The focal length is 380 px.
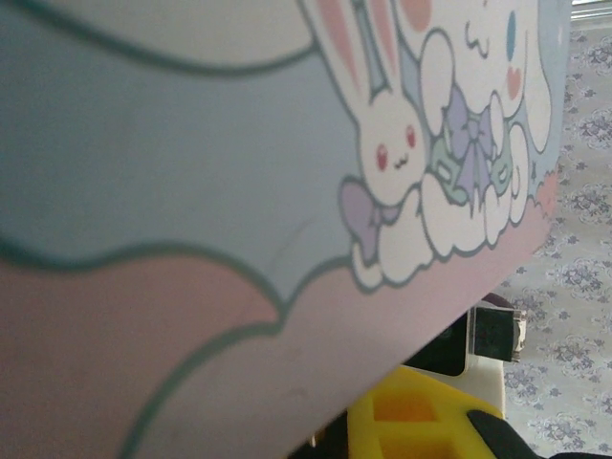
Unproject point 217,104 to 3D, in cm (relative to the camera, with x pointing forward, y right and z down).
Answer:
(4.6, -1.1, -1.5)

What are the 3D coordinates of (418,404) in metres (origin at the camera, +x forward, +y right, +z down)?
(0.064, 0.019, 0.030)

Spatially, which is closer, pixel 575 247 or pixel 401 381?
pixel 401 381

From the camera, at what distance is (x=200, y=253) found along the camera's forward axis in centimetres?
4.5

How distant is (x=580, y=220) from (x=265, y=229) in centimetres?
63.6

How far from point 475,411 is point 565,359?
1.938 ft

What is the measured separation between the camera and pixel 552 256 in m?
0.55

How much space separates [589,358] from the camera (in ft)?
1.67

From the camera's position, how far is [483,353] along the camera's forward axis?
0.16 m

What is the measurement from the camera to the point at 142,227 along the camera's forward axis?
41 millimetres

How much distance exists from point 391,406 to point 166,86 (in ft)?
0.20

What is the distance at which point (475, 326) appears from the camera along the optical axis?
0.538ft

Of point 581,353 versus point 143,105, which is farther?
point 581,353

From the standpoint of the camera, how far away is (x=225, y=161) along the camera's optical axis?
1.85 inches

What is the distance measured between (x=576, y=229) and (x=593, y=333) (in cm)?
14.6

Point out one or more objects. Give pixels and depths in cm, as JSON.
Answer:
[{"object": "tin", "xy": [191, 191], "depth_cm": 4.5}]

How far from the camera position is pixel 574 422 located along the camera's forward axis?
0.51 meters

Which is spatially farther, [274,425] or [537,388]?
[537,388]
